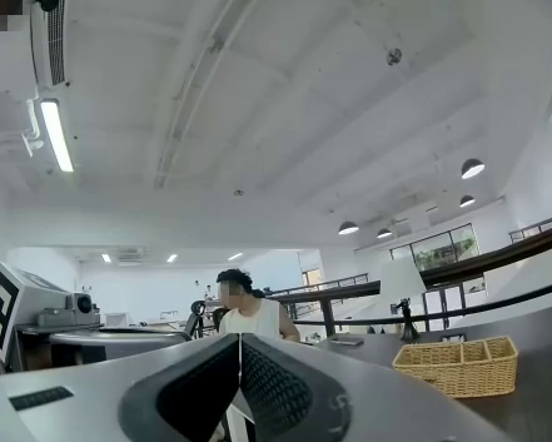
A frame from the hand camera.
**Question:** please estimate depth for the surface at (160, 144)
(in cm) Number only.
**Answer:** 243.8

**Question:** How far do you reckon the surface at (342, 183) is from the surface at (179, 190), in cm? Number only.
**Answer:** 378.2

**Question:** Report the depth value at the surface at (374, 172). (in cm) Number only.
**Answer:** 452.4

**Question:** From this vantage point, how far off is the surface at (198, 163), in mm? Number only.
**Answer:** 3282

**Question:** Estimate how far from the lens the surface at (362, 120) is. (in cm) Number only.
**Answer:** 321.3

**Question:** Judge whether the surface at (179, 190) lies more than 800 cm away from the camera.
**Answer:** no

